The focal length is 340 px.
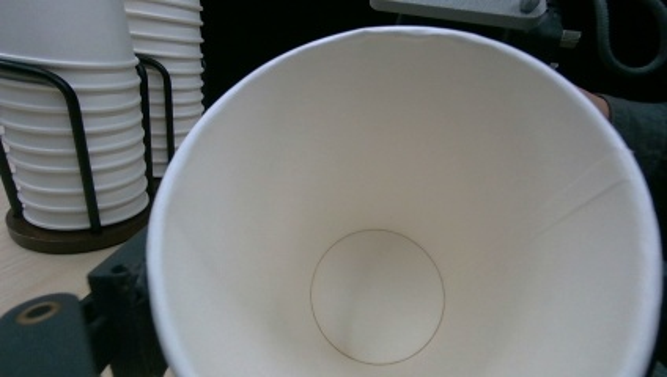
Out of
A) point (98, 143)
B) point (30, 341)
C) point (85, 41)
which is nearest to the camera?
point (30, 341)

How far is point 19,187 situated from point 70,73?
0.099m

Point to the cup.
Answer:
(378, 236)

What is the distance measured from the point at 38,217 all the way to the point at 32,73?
10.5 centimetres

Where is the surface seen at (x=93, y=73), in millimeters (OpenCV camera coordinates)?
(-157, -76, 222)

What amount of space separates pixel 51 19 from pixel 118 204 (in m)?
0.129

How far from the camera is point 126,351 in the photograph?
0.066 meters

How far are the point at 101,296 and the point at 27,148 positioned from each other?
0.231 m

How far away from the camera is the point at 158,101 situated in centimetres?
30.8

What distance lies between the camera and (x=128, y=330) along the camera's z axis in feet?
0.212

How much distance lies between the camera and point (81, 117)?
0.219m

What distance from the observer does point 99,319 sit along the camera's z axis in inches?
2.44

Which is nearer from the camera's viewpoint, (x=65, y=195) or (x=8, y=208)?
(x=65, y=195)

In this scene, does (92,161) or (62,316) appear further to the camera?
(92,161)

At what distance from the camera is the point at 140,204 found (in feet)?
0.936

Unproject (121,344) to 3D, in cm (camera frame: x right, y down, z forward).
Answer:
(-4.1, 3.0, 6.6)

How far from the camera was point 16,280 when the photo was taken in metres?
0.222

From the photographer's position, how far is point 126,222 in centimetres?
27.2
